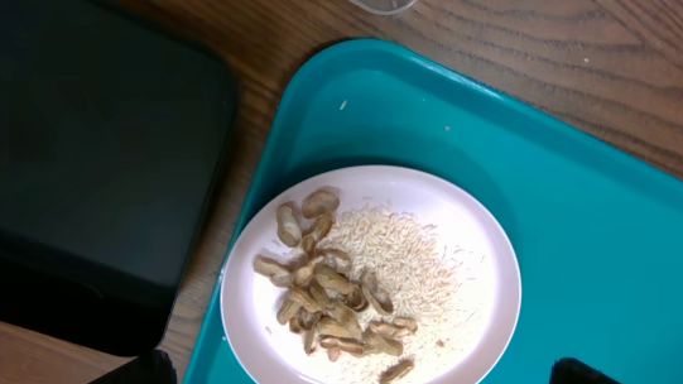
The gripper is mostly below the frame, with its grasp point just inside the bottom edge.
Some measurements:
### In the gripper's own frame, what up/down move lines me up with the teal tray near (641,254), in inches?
down 2.5 inches

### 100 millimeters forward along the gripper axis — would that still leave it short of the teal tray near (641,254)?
yes

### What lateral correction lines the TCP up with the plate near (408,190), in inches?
right 1.1 inches

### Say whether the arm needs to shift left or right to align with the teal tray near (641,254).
right

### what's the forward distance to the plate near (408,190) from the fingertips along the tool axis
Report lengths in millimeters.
around 158 millimeters

